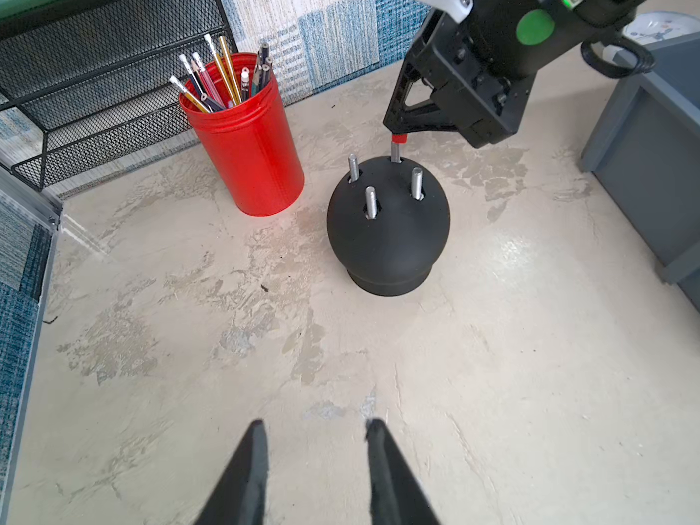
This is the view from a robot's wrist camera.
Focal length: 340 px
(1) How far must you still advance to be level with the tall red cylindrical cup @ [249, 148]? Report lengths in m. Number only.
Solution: 0.311
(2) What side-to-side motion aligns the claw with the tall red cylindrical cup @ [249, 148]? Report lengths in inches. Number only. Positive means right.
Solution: -3.0
